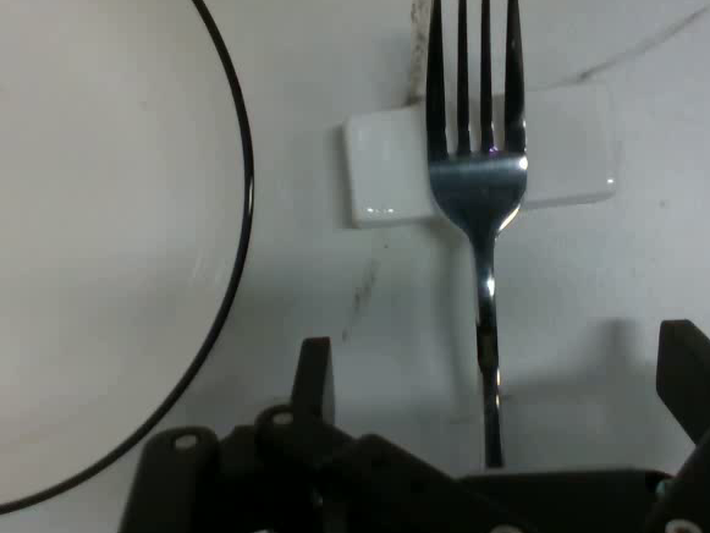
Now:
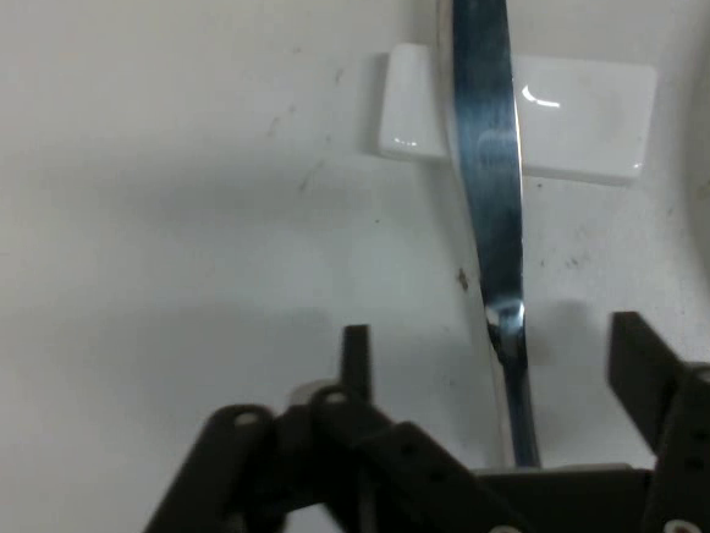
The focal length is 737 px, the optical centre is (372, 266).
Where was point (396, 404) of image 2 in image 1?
out of view
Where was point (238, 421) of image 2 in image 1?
on the gripper
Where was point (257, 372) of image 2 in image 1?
out of view
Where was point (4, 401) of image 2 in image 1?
out of view
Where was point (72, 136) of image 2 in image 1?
out of view
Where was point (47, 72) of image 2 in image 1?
out of view
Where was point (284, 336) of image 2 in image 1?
out of view
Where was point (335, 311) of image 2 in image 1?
out of view
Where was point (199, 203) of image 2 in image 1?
out of view
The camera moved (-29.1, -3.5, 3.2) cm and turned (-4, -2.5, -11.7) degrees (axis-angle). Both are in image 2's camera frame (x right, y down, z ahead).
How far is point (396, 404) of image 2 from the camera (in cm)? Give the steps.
In image 1: out of view, so can't triangulate
Depth by eye ~ 23.0 cm
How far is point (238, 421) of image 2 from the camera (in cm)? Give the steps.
In image 1: it moves with the camera, so can't triangulate
Depth by eye ~ 13.8 cm
